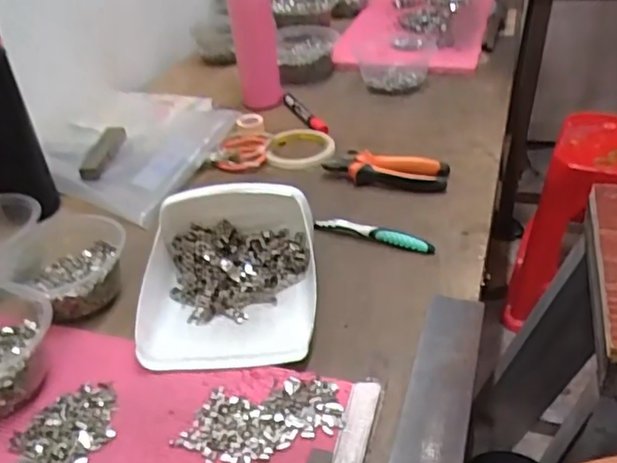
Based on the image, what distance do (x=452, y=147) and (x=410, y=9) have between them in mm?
745

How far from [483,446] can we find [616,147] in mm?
686

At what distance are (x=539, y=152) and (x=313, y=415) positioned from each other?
183.5 cm

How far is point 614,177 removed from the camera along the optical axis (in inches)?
48.47

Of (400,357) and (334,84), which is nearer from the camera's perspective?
(400,357)

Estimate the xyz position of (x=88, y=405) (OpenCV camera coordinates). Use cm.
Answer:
(-16.9, 13.3, 46.7)

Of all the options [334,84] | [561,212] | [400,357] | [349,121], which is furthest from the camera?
[561,212]

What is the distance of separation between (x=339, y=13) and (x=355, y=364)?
101.1cm

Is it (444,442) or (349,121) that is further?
(349,121)

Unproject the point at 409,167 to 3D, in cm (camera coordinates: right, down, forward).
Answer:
(12.3, -7.7, 72.9)

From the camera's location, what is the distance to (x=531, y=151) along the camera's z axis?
203.9cm

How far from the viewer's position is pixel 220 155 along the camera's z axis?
78.8 cm

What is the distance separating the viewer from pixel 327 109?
904mm

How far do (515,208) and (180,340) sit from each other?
1434 millimetres

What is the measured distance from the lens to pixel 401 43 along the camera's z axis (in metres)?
1.087

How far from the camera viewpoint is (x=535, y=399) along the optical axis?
988 millimetres

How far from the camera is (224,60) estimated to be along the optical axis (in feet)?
3.636

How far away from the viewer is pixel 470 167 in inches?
29.76

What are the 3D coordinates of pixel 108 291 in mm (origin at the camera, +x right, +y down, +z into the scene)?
(-188, 56, 571)

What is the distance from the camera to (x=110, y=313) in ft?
1.928

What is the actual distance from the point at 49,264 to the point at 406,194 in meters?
0.395

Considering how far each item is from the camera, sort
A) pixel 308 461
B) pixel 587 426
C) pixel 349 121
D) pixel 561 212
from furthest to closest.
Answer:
pixel 561 212 → pixel 349 121 → pixel 587 426 → pixel 308 461

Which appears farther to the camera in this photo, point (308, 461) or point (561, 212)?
point (561, 212)
